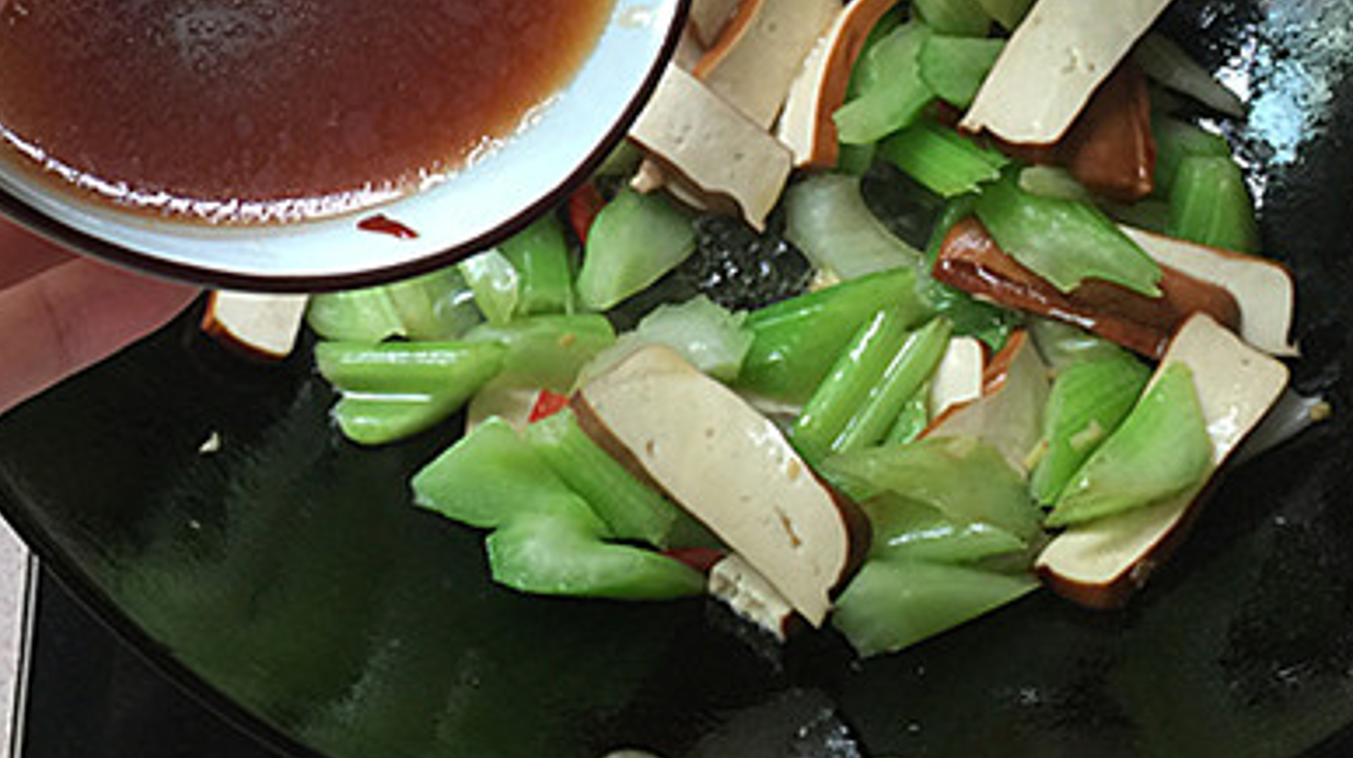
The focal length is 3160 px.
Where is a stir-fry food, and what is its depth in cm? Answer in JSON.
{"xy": [851, 162], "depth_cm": 57.7}
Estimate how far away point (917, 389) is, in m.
0.559
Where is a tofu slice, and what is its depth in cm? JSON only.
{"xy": [728, 473], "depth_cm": 53.4}
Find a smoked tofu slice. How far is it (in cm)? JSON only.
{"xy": [1158, 525], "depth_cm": 53.5}
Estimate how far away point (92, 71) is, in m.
0.422
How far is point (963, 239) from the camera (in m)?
0.565
